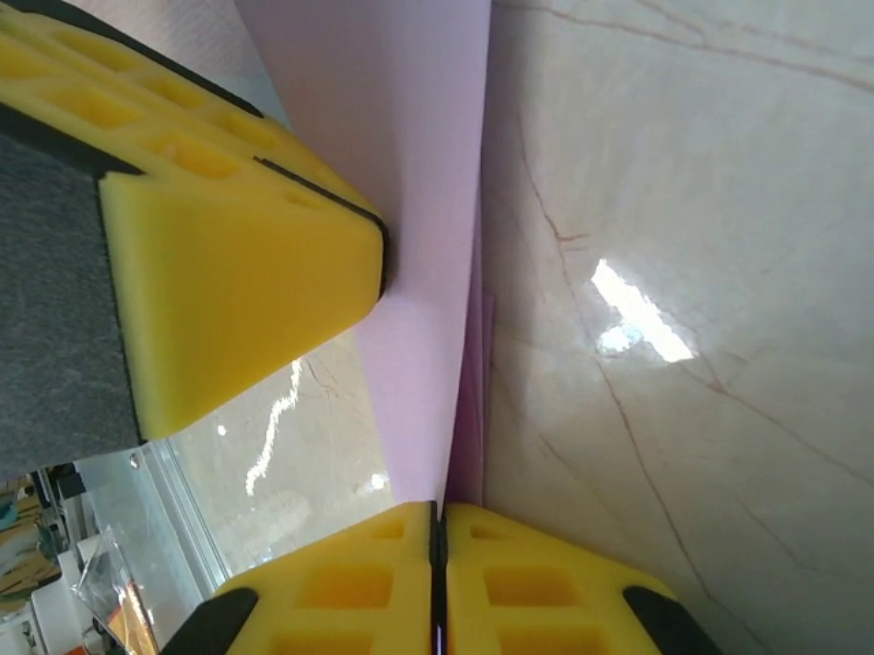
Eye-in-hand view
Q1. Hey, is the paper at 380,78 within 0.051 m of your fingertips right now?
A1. no

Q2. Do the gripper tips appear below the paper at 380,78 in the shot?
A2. yes

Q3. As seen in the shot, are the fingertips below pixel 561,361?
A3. yes

